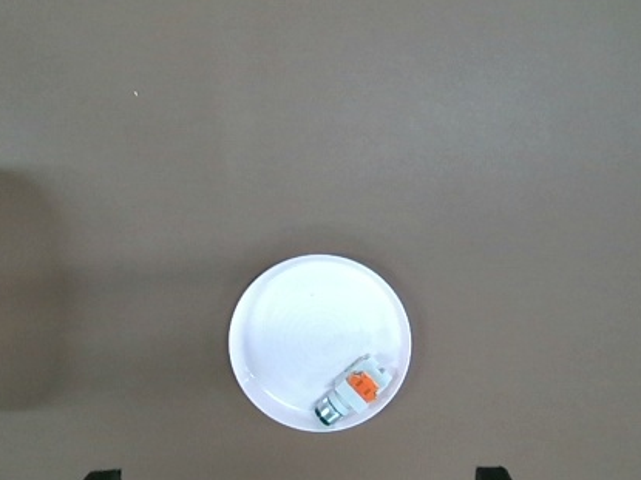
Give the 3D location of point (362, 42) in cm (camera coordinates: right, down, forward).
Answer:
(4.1, -19.3, 58.8)

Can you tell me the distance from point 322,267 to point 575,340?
0.894ft

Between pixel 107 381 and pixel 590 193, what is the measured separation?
536 mm

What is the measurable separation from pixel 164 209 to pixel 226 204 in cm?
6.3

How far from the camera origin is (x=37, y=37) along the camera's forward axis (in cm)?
60.2

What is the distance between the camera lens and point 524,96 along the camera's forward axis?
0.585 meters

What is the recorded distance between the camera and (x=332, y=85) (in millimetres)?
593

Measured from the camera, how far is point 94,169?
2.008ft

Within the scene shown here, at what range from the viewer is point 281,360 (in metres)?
0.617

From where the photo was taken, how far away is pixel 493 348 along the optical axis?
61.1cm

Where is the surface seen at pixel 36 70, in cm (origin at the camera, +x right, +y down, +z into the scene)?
(-28.2, -16.9, 60.5)

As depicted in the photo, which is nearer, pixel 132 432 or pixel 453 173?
pixel 453 173

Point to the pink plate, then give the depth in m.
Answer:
(297, 312), 0.613 m

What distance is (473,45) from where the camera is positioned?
0.583 meters

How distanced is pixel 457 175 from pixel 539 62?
0.134m

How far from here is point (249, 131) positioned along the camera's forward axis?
0.602 meters
